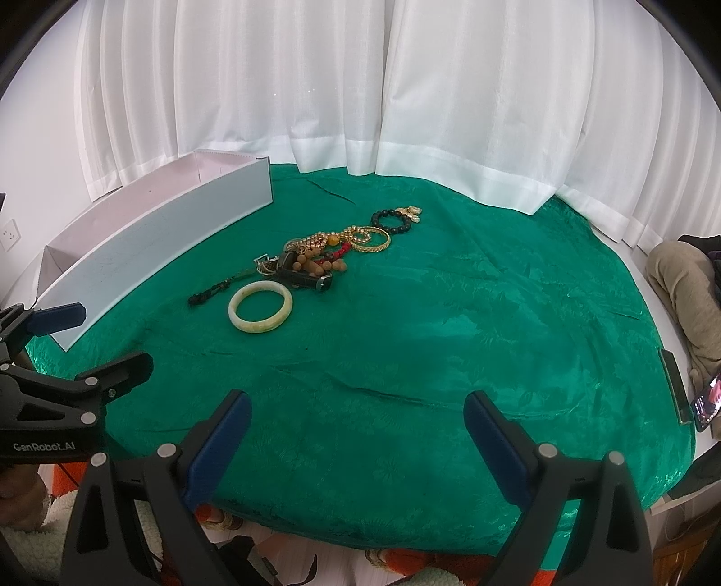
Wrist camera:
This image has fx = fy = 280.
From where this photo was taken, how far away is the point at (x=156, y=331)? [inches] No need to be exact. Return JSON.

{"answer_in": 11}

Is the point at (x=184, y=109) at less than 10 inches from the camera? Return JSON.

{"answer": false}

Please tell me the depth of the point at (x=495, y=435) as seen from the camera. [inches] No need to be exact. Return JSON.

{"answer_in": 3}

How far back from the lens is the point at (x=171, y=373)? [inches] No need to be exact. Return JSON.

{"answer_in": 9}

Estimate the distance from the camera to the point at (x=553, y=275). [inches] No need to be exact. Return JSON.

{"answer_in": 15}

